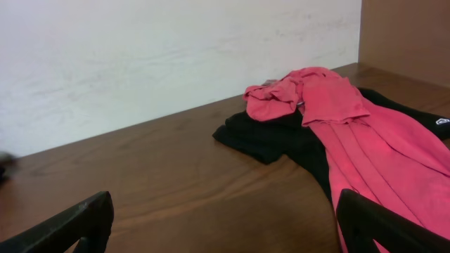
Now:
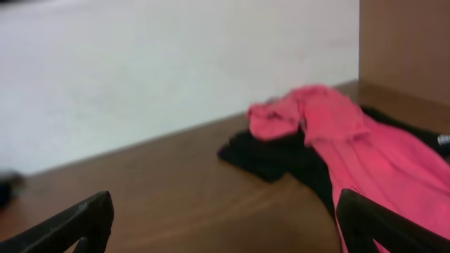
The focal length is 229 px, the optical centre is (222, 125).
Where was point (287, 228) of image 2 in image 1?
[283, 209]
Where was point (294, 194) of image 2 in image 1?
[291, 175]
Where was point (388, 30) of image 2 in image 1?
[391, 10]
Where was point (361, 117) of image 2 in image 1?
[360, 99]
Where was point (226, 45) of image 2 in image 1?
[223, 24]
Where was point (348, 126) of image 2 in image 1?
[347, 108]
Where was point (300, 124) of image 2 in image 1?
[298, 105]
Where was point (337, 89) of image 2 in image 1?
[336, 71]
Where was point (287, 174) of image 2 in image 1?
[283, 156]
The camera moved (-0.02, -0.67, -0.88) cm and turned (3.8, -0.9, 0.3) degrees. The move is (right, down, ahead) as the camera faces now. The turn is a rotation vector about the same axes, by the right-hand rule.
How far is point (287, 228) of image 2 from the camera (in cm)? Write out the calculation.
In image 1: (283, 209)
Lens distortion: small
With the camera's turn undone = (283, 209) rotated by (-3.8, 0.9, -0.3) degrees = (289, 227)
Parallax in x = 289 - 287 = 2 px, too small to triangulate
Depth by eye ≈ 29.3 cm
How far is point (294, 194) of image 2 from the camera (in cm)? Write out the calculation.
In image 1: (291, 175)
Lens distortion: small
With the camera's turn undone = (291, 175) rotated by (-3.8, 0.9, -0.3) degrees = (296, 191)
Parallax in y = 191 - 194 = -3 px, too small to triangulate
Depth by eye ≈ 34.3 cm
